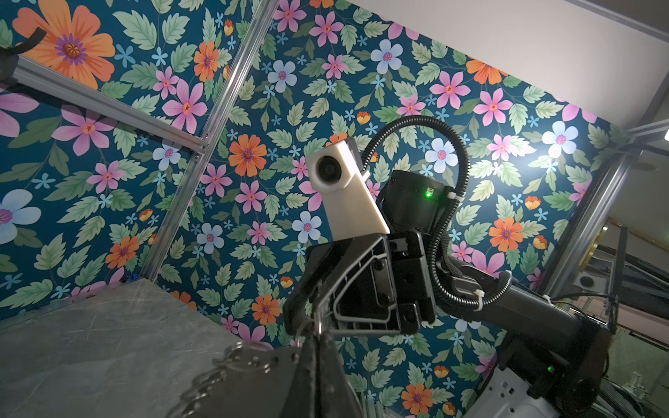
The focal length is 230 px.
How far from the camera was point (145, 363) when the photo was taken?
458 mm

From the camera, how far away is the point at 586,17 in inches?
24.86

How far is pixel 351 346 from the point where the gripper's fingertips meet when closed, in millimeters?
687

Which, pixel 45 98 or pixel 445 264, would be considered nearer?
pixel 445 264

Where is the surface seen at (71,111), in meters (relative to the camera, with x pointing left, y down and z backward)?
(0.410, -0.155, -0.384)

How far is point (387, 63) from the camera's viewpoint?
66.4 cm

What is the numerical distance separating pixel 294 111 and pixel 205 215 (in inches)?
15.79

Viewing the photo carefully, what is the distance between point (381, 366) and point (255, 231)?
529 mm

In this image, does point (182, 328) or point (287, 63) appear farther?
point (287, 63)

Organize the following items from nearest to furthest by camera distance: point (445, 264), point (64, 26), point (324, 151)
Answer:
point (324, 151) → point (445, 264) → point (64, 26)

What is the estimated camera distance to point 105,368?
414 millimetres

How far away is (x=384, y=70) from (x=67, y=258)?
86.5 cm

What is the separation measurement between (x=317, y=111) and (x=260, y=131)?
178 millimetres

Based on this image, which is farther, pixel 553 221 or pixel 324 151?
pixel 553 221

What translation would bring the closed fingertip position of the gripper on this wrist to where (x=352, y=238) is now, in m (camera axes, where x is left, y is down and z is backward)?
(-0.026, -0.031, -0.091)

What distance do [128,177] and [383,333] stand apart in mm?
629

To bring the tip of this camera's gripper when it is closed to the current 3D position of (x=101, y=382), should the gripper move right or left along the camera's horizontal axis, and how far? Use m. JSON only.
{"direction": "left", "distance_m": 0.368}

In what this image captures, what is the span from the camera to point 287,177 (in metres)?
0.697

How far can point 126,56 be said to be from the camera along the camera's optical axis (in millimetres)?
416

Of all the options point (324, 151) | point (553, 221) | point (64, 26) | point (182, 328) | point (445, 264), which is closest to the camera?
point (324, 151)

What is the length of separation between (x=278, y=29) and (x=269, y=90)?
16.8 centimetres

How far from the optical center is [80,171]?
0.434m

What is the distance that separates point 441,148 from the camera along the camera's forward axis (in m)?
0.654

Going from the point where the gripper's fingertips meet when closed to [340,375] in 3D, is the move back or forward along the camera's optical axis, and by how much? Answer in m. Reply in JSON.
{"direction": "back", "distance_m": 0.024}

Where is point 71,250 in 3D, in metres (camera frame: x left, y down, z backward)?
(0.516, 0.074, -0.484)

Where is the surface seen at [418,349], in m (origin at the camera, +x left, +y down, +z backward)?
(-0.284, 0.372, -0.675)

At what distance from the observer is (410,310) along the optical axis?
0.169m
